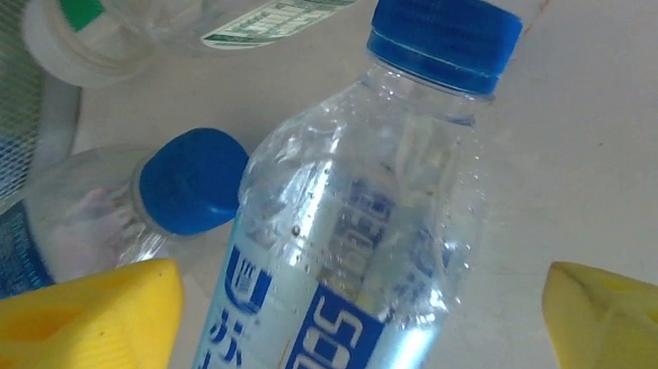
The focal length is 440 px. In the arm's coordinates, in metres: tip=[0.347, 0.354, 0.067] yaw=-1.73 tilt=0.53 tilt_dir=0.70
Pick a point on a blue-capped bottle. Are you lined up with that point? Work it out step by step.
Blue-capped bottle: at (356, 228)
Spot straight below the gripper: (364, 282)
Gap right in the picture ~ -0.001 m
Gap up in the picture ~ 0.012 m
Picture right, in the arm's axes = (cos(yaw), sin(yaw)) = (cos(-1.73), sin(-1.73)) = (-0.159, -0.987)
Picture up, in the arm's axes = (-sin(yaw), cos(yaw)) = (0.987, -0.159)
Move = gap right * picture right + gap up * picture up = -0.001 * (-0.159, -0.987) + 0.012 * (0.987, -0.159) = (0.012, -0.001) m
New position = tip + move = (0.347, 0.354) + (0.012, -0.001) = (0.359, 0.353) m
Length of the move = sqrt(0.012**2 + (-0.001)**2) = 0.012 m
Lined up (within 0.02 m)? 0.012 < 0.02, so yes
